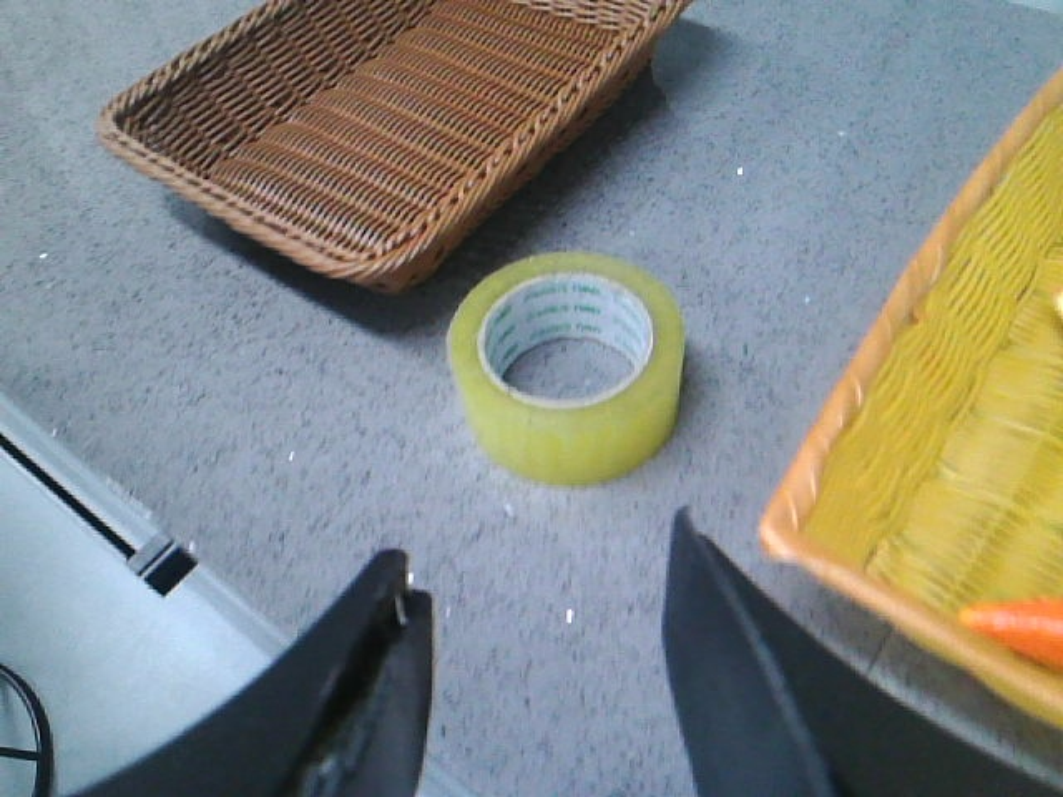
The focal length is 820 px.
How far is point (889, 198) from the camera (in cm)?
47.7
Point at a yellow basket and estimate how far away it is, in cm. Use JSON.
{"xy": [917, 502], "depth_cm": 34.5}
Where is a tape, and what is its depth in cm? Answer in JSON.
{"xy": [567, 294], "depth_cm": 41.0}
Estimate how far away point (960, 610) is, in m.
0.316
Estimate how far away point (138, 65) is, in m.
0.634
